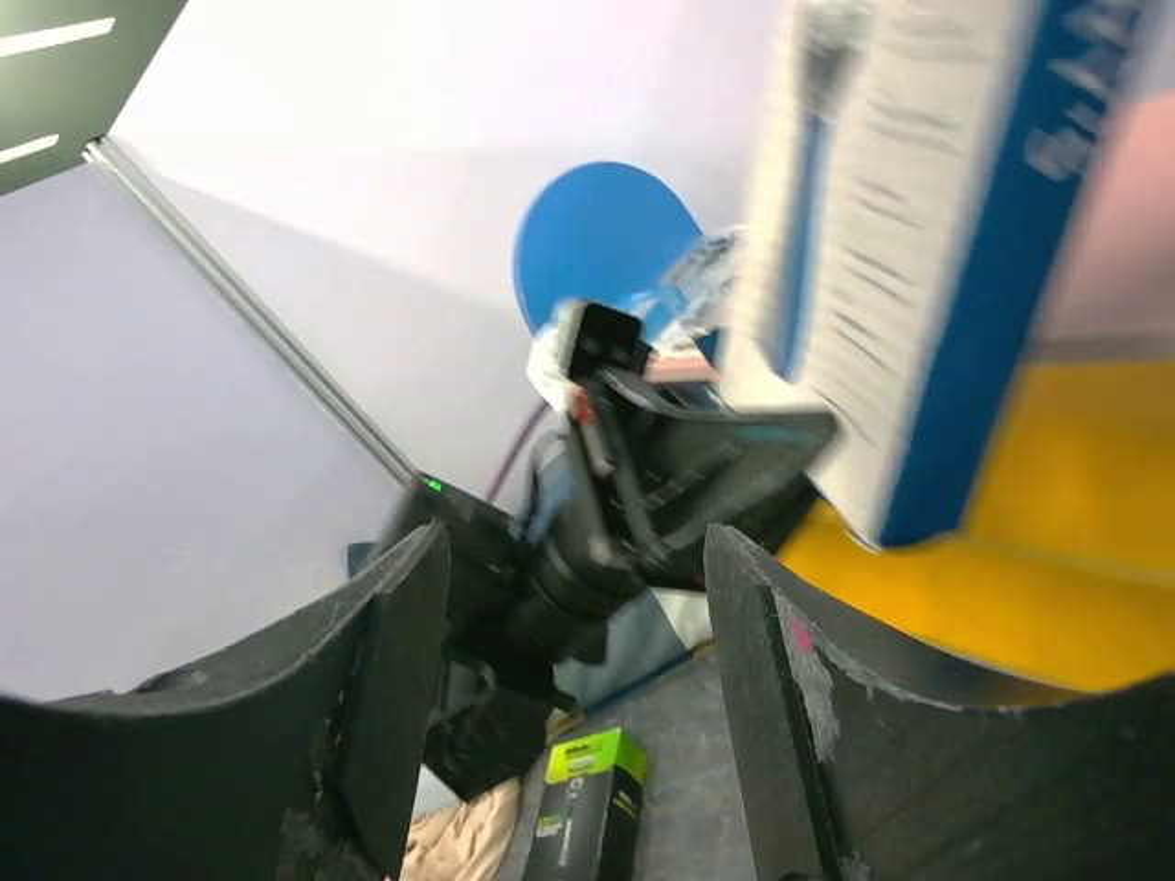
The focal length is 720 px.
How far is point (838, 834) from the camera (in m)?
0.07
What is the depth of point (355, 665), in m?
0.09
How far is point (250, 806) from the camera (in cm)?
6.0
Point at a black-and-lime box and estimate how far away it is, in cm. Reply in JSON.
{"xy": [590, 808], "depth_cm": 72.1}
